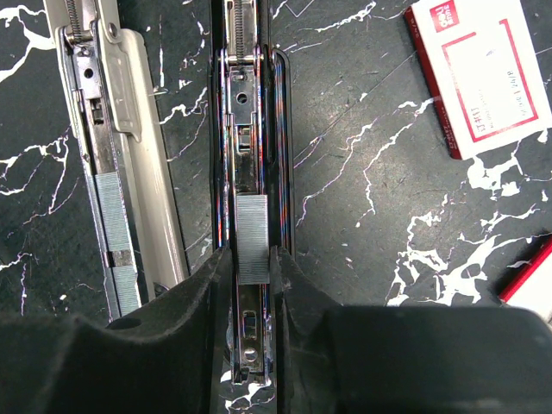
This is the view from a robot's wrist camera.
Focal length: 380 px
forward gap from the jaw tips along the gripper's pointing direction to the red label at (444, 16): 7.3 cm
